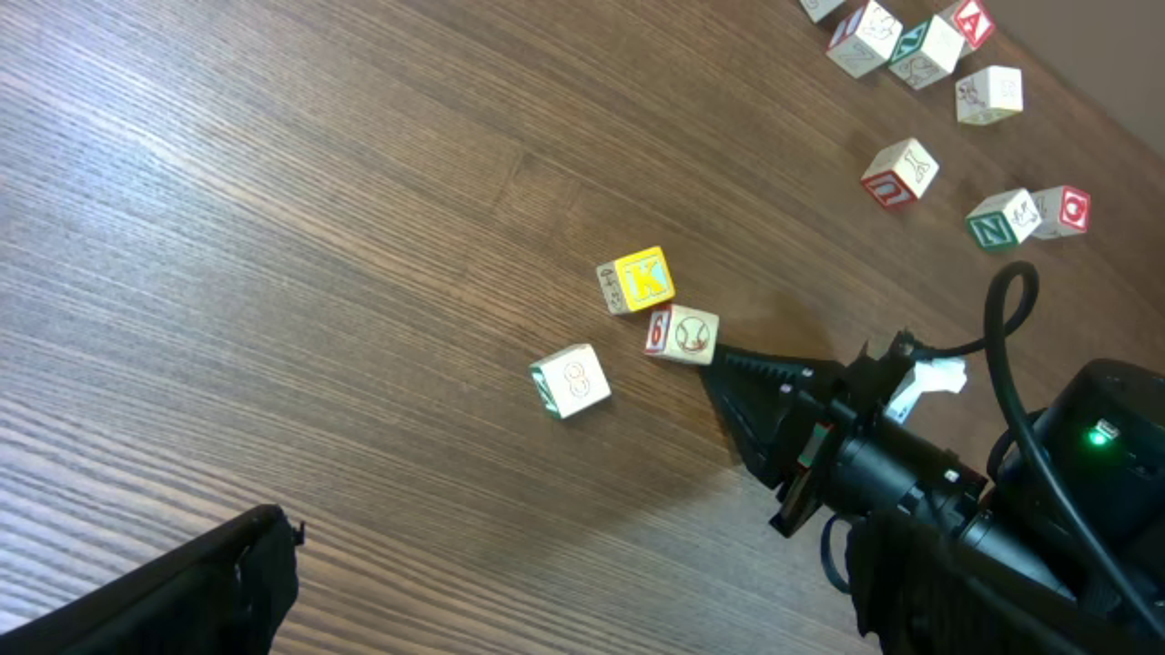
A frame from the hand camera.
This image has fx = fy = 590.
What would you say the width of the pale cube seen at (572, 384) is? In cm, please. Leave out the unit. 3.3
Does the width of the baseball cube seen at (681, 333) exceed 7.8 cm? no
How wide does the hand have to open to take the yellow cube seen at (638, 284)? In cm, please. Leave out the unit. 3.8
